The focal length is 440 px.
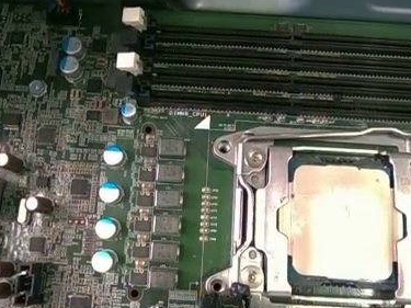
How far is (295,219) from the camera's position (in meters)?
0.172

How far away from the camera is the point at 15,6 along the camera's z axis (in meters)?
0.195

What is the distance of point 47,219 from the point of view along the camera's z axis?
176 millimetres

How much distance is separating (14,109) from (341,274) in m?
0.151

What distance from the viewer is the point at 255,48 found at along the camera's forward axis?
193 mm

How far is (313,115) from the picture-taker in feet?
0.614

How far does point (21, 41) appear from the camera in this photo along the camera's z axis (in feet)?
0.629

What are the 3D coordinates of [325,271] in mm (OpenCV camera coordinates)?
(46, 45, 168)

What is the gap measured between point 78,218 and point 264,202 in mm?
76

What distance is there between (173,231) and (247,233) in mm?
29

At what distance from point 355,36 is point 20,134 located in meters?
0.153

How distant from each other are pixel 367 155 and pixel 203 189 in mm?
69

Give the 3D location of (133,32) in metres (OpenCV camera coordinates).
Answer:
(-0.030, -0.050, 0.175)

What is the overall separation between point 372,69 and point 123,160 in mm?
114

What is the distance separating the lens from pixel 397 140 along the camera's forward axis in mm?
183

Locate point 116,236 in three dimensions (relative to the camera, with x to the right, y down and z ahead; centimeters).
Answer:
(-3.6, 3.3, 17.4)

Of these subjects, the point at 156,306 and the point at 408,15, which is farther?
the point at 408,15

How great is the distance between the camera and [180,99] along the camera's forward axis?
18.5cm

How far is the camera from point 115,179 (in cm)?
18.0

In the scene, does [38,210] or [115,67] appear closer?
[38,210]
